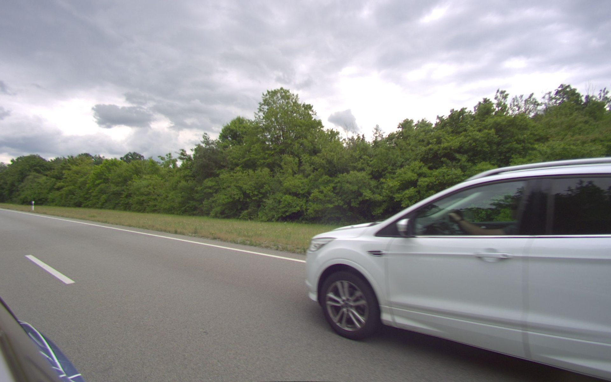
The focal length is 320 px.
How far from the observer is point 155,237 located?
11406 mm

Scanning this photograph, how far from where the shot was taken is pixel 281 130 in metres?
32.5

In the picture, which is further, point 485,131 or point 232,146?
point 232,146

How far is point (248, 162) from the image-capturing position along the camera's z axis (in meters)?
31.4

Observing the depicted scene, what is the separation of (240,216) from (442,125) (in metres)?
17.1

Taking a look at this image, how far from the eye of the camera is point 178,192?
3825 centimetres

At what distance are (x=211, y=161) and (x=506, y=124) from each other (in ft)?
82.4

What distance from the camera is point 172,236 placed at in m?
11.6

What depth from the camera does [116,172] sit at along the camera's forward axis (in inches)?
1911

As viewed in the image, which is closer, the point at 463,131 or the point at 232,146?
the point at 463,131

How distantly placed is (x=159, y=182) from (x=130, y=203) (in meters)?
4.47

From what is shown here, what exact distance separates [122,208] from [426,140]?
4409 centimetres

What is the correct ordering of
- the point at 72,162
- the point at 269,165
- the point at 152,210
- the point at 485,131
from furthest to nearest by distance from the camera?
the point at 72,162 → the point at 152,210 → the point at 269,165 → the point at 485,131

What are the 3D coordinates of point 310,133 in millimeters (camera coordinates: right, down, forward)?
(829, -4663, 27245)

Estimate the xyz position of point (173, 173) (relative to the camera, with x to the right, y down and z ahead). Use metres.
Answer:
(-18.09, -2.25, 45.11)

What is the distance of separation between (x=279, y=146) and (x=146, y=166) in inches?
1062

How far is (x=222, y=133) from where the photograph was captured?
3644 cm

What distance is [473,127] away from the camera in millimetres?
16712

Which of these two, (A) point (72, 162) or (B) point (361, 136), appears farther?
(A) point (72, 162)

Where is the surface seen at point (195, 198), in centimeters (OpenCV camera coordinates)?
(-1052, 87, 3164)

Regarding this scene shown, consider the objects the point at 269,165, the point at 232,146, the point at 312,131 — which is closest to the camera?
the point at 312,131

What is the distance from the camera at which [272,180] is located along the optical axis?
85.9 feet

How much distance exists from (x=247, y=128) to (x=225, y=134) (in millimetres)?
4661
